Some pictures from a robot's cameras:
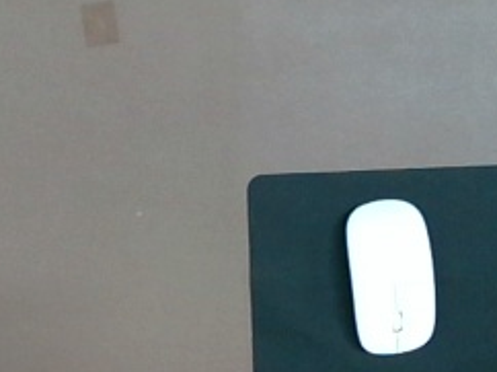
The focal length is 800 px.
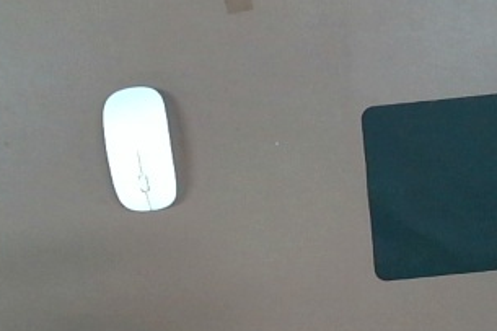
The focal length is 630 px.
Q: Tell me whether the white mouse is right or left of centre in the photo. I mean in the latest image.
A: left
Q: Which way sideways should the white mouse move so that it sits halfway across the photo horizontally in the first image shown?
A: left
